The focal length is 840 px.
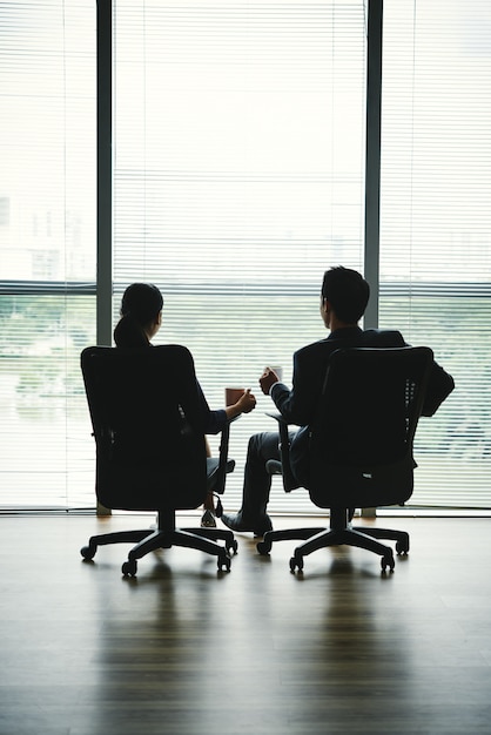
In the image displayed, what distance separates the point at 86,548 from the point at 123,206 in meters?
1.91

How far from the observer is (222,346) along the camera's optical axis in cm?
470

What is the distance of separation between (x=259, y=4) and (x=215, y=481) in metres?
2.66

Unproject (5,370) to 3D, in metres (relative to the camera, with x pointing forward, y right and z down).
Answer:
(4.67, -1.34, 0.02)

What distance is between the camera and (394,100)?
459 cm

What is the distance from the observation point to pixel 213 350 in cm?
470

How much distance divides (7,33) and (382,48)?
2049 millimetres

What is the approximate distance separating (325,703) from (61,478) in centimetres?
269

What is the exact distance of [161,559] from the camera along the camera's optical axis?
380 cm

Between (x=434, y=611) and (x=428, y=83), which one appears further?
(x=428, y=83)

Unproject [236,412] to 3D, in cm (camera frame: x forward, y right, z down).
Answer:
(371, -4, 20)

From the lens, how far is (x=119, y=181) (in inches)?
182

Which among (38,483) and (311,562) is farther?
(38,483)

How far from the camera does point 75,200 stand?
4.63m

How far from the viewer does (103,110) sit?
4543 mm

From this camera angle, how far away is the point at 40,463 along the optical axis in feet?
15.3

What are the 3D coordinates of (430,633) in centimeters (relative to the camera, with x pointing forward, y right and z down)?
(290, 64, 92)

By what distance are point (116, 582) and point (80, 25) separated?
9.84ft

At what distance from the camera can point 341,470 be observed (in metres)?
3.53

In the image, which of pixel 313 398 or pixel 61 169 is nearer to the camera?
pixel 313 398

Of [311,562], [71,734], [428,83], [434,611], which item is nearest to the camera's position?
[71,734]

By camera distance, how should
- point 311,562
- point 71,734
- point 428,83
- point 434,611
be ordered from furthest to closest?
point 428,83 → point 311,562 → point 434,611 → point 71,734

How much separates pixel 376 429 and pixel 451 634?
0.89 metres
